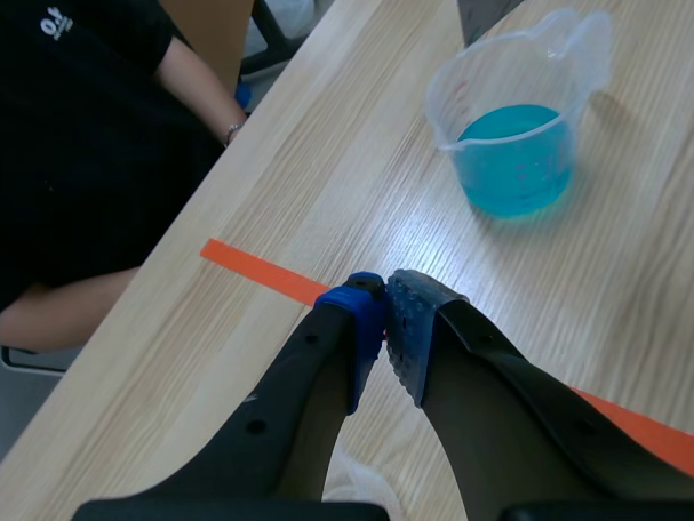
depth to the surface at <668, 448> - 21.8 cm.
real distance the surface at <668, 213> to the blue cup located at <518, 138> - 11.5 cm.
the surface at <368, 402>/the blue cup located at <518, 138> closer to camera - The blue cup located at <518, 138>.
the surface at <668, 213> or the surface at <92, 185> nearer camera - The surface at <668, 213>.
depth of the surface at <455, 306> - 10.3 cm.
